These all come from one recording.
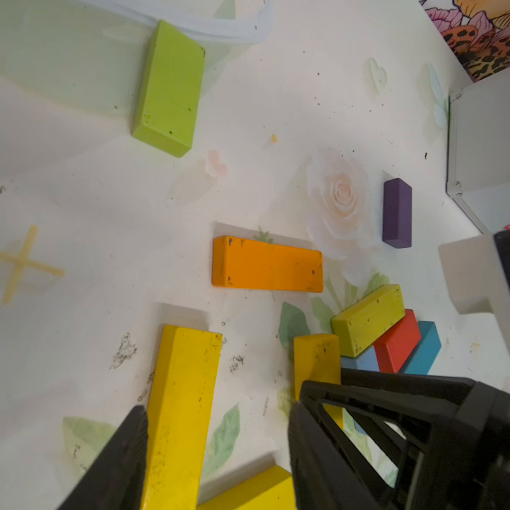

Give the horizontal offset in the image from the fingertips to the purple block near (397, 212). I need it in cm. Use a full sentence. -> The lateral shift required before the jaws line up with the purple block near (397, 212) is 17.2 centimetres right.
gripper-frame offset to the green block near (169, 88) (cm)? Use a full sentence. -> In the tool frame, the green block near (169, 88) is offset from the fingertips by 2.7 centimetres left, 9.1 centimetres up and 11.7 centimetres forward.
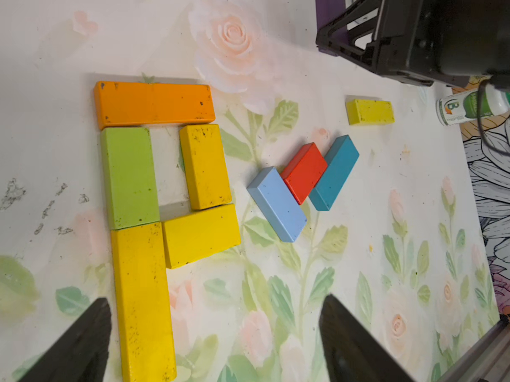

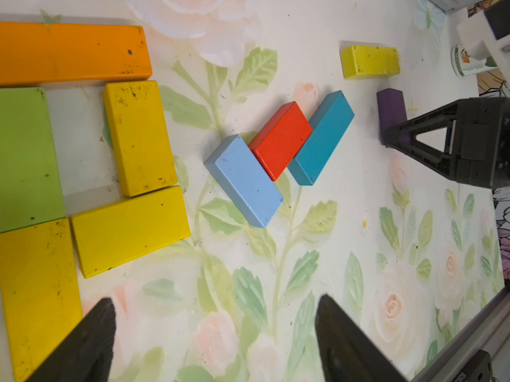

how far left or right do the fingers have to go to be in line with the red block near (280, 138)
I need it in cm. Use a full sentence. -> Lining my fingers up with the red block near (280, 138) takes a sideways move of 4.8 centimetres right.
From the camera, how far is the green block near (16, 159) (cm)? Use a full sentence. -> The scene depth at the green block near (16, 159) is 12.9 centimetres.
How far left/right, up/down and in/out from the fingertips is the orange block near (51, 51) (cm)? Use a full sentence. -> The fingertips will meet the orange block near (51, 51) after a gripper-frame move of 8.3 centimetres left, 6.7 centimetres up and 8.6 centimetres forward.
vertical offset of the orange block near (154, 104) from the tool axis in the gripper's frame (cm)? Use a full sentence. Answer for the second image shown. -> Relative to where the jaws point in the wrist view, the orange block near (154, 104) is 2.7 centimetres up.
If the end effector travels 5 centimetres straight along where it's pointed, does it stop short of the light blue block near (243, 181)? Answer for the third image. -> Yes.
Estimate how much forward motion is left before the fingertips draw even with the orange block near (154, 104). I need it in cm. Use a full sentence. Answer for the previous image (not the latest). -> Along where the gripper points, the separation between its tips and the orange block near (154, 104) is 13.2 centimetres.
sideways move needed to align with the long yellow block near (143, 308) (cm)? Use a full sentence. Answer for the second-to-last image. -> In the left-right direction, the long yellow block near (143, 308) is displaced from the claw by 4.6 centimetres left.
